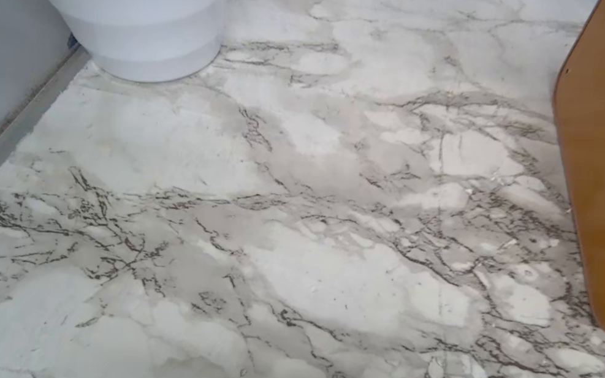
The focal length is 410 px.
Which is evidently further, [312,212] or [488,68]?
[488,68]

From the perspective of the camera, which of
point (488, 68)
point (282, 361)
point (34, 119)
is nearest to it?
point (282, 361)

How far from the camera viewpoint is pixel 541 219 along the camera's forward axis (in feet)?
0.736

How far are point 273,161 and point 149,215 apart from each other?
0.074 m

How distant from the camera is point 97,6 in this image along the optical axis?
244mm

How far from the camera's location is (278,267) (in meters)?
0.203

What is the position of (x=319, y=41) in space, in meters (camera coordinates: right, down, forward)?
(0.014, -0.102, 0.330)

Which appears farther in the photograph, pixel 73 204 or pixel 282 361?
pixel 73 204

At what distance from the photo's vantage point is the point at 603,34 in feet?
0.778

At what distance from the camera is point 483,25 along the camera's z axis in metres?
0.352

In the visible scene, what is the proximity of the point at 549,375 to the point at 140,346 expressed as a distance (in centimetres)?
18.0

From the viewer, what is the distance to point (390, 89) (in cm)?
29.5

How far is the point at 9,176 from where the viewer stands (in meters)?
0.236

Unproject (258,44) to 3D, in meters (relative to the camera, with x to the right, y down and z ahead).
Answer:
(-0.031, -0.097, 0.324)

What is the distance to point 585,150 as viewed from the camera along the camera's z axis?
227 millimetres

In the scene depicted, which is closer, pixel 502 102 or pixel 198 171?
pixel 198 171

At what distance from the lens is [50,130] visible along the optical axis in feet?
0.849

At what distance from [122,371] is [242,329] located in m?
0.051

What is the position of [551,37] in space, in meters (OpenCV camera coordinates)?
(0.205, -0.114, 0.345)

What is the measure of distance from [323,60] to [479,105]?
114mm

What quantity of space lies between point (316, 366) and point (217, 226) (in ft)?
0.283

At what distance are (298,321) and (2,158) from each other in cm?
19.4

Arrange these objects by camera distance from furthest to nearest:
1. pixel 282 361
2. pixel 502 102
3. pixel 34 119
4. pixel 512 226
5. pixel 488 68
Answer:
pixel 488 68
pixel 502 102
pixel 34 119
pixel 512 226
pixel 282 361
